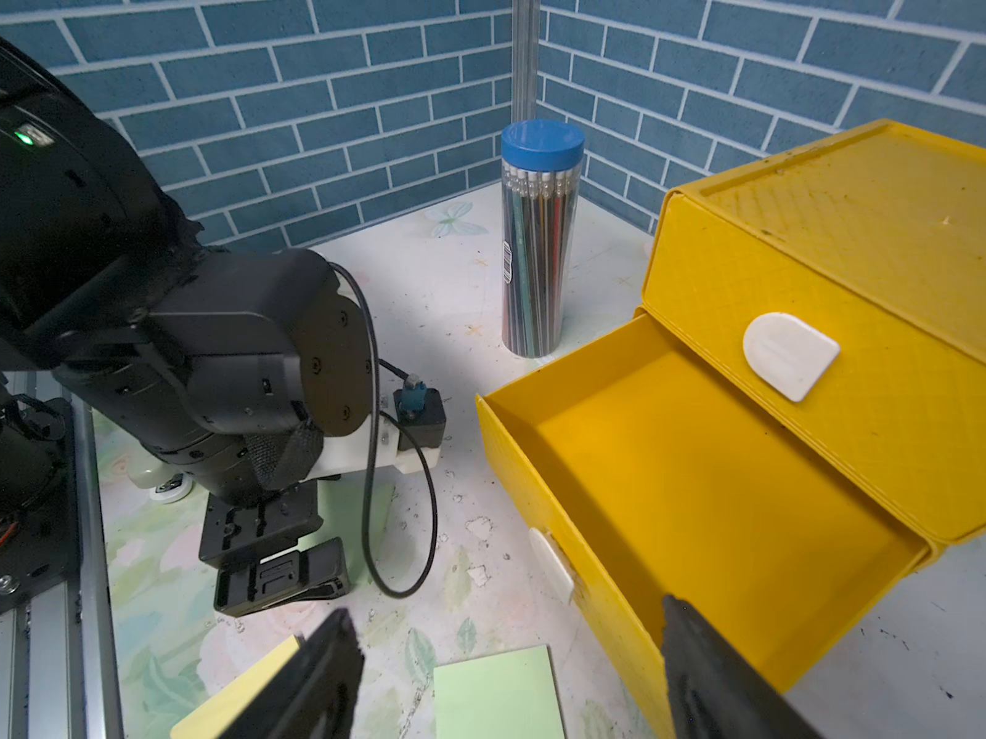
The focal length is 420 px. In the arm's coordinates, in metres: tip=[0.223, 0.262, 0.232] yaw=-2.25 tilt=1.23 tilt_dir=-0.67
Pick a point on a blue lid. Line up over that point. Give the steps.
Blue lid: pixel (540, 145)
Where the gripper would land: below the picture
Offset right in the picture: about 0.022 m
Offset up in the picture: about 0.318 m
Picture right, in the arm's axes = (cos(yaw), sin(yaw)) = (cos(-2.25), sin(-2.25)) = (-0.628, -0.778)
Picture up, in the arm's axes = (-sin(yaw), cos(yaw)) = (0.778, -0.628)
Move = offset right * picture right + offset up * picture up = 0.022 * (-0.628, -0.778) + 0.318 * (0.778, -0.628) = (0.234, -0.217) m
Goal = tip + move = (0.223, 0.262) + (0.234, -0.217) = (0.457, 0.045) m
Distance to move = sqrt(0.234^2 + (-0.217)^2) = 0.319 m
Lined up already (within 0.02 m)? 0.319 >= 0.02, so no
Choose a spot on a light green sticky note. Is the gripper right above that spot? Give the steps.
Light green sticky note: pixel (495, 694)
Where the gripper would land: below the picture
Offset right in the picture: about -0.010 m
Offset up in the picture: about 0.023 m
Picture right, in the arm's axes = (cos(yaw), sin(yaw)) = (cos(-2.25), sin(-2.25)) = (-0.628, -0.778)
Picture up, in the arm's axes = (-sin(yaw), cos(yaw)) = (0.778, -0.628)
Move = offset right * picture right + offset up * picture up = -0.010 * (-0.628, -0.778) + 0.023 * (0.778, -0.628) = (0.024, -0.007) m
Goal = tip + move = (0.223, 0.262) + (0.024, -0.007) = (0.247, 0.255) m
Distance to move = sqrt(0.024^2 + (-0.007)^2) = 0.025 m
Lined up (within 0.02 m)? 0.025 >= 0.02, so no
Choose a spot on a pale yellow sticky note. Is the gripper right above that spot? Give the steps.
Pale yellow sticky note: pixel (212, 717)
Where the gripper would land: below the picture
Offset right in the picture: about -0.185 m
Offset up in the picture: about 0.009 m
Picture right, in the arm's axes = (cos(yaw), sin(yaw)) = (cos(-2.25), sin(-2.25)) = (-0.628, -0.778)
Picture up, in the arm's axes = (-sin(yaw), cos(yaw)) = (0.778, -0.628)
Move = offset right * picture right + offset up * picture up = -0.185 * (-0.628, -0.778) + 0.009 * (0.778, -0.628) = (0.123, 0.138) m
Goal = tip + move = (0.223, 0.262) + (0.123, 0.138) = (0.346, 0.400) m
Distance to move = sqrt(0.123^2 + 0.138^2) = 0.185 m
Lined up (within 0.02 m)? 0.185 >= 0.02, so no
